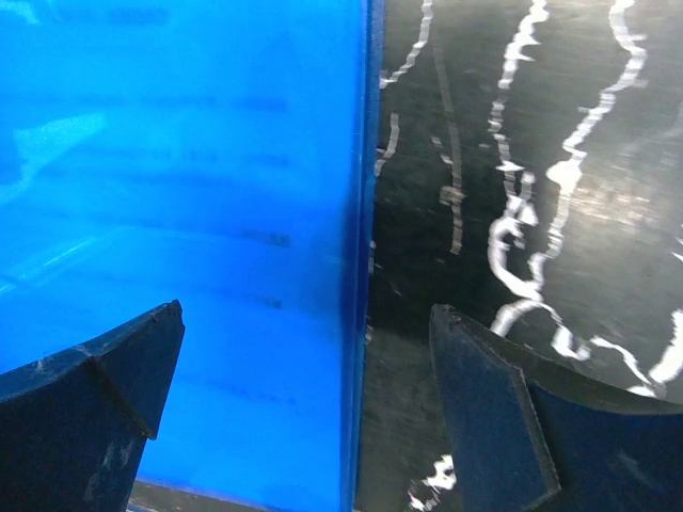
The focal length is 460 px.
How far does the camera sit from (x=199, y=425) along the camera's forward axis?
222mm

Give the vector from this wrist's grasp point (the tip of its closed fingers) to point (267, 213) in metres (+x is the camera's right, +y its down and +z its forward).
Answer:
(-0.013, -0.034, 0.014)

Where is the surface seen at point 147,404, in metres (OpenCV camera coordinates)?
(-0.051, 0.039, 0.118)

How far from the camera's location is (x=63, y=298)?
0.202 m

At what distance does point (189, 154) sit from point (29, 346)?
0.141m

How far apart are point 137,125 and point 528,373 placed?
0.146 meters

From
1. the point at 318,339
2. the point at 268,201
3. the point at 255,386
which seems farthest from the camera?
the point at 255,386

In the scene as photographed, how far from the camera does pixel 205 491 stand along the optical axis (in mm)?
245

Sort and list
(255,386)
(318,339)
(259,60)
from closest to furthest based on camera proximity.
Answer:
(259,60)
(318,339)
(255,386)

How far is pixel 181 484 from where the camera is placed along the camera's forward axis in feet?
0.814

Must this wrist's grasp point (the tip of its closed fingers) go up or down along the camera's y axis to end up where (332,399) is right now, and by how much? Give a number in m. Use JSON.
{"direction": "down", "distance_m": 0.041}

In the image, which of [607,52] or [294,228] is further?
[294,228]

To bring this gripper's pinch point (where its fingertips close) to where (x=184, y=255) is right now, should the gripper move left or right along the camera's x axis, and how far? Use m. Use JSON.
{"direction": "left", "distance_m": 0.049}

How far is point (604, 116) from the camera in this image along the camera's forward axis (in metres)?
0.126

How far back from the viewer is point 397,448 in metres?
0.196

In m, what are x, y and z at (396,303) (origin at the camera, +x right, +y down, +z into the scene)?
(0.019, 0.017, 0.166)

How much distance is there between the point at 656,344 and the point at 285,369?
133 millimetres

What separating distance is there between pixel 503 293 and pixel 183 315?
0.127m

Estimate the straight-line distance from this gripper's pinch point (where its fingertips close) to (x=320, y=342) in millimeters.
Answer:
37

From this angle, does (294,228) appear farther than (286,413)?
No

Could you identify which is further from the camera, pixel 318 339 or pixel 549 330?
pixel 318 339

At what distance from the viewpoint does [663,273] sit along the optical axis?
0.456ft

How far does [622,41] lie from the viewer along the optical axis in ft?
0.386

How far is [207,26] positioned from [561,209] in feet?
0.396

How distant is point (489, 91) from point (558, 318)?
76 mm

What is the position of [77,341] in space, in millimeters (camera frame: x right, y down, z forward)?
(-124, 40, 211)

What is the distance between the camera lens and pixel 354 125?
0.143m
